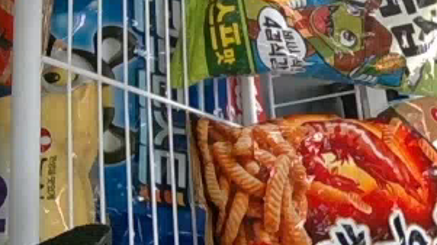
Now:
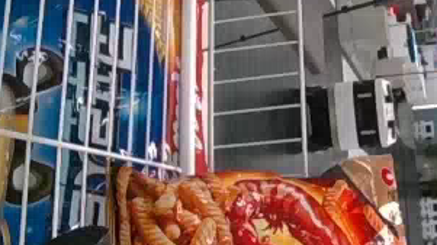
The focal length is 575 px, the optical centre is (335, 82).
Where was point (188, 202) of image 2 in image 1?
[262, 142]
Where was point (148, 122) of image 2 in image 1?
[215, 88]
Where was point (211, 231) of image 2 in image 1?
[286, 165]
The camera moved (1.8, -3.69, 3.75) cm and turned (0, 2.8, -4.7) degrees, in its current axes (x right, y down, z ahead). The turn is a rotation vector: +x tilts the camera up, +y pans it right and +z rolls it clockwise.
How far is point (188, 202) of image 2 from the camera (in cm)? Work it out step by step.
In image 1: (262, 142)
Lens distortion: small
Without the rotation = (262, 142) rotated by (0, -2.8, 4.7) degrees = (229, 135)
Disparity in y = 135 - 202 = -67 px
Pixels from centre = 135 - 82 = 53 px
Depth = (focal length * move down - pixels from centre * move ahead) / disparity = (575 * (-3.69) - 53 * 3.75) / (-67) = (-2121.75 - 198.75) / (-67) = -2320.5 / (-67) = 34.6 cm
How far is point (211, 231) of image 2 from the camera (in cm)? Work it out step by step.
In image 1: (286, 165)
Lens distortion: small
Without the rotation = (286, 165) rotated by (0, -2.8, 4.7) degrees = (251, 160)
Disparity in y = 160 - 231 = -71 px
Pixels from centre = 160 - 82 = 78 px
Depth = (focal length * move down - pixels from centre * move ahead) / disparity = (575 * (-3.69) - 78 * 3.75) / (-71) = (-2121.75 - 292.5) / (-71) = -2414.25 / (-71) = 34.0 cm
